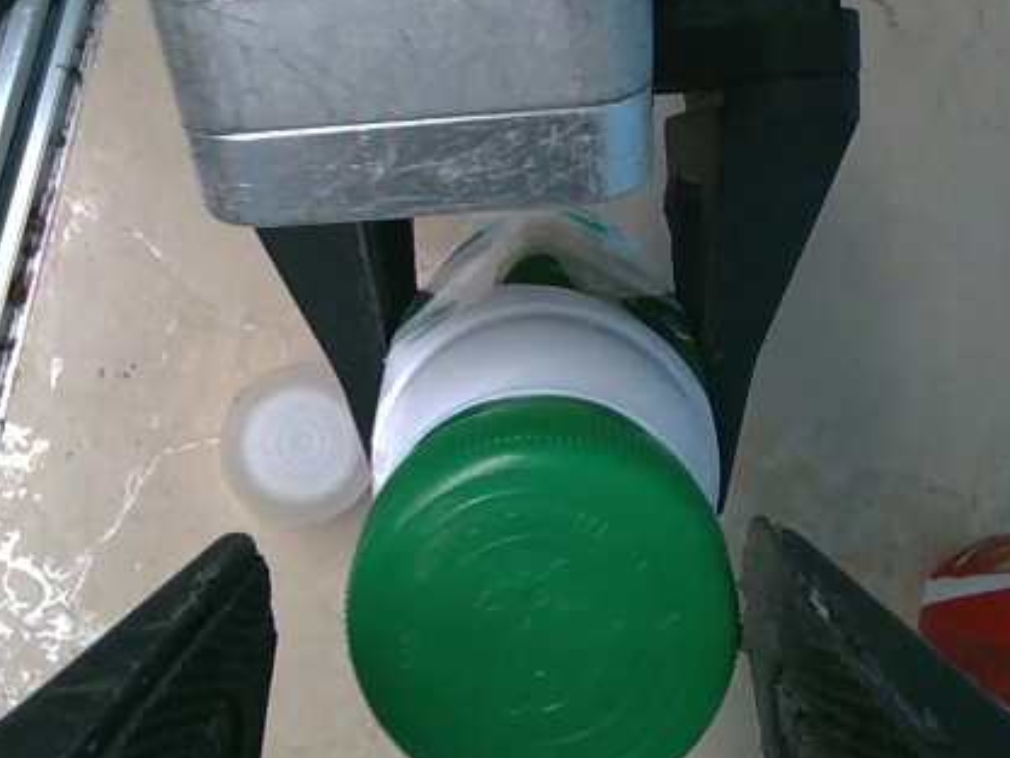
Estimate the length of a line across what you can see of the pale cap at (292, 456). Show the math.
Real size ≈ 5.8 cm
Edges: (261, 377), (319, 523)
Apparent size = √((319 − 261)² + (523 − 377)²) = 157 px
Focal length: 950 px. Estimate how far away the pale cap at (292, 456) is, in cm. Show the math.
Distance = focal length × real size / apparent size = 950 × 5.8 / 157 = 35.1 cm
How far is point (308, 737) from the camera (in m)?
0.341
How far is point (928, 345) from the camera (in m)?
0.439
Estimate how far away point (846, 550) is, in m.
0.404
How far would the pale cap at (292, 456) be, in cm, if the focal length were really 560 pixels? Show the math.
Distance = focal length × real size / apparent size = 560 × 5.8 / 157 = 20.7 cm
